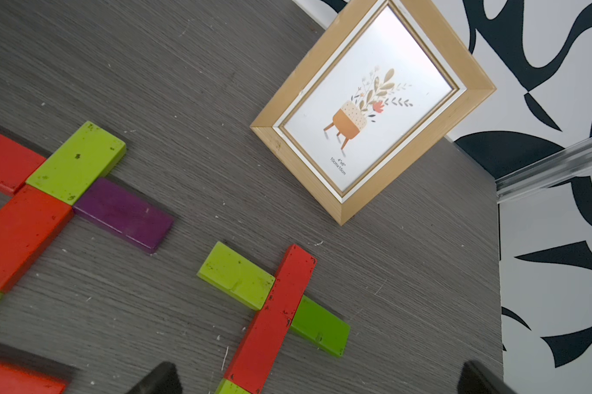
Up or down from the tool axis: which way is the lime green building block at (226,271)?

Shift down.

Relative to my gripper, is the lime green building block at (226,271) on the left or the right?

Pretty sure it's left.

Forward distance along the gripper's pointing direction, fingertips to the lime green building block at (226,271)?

Still 0.132 metres.

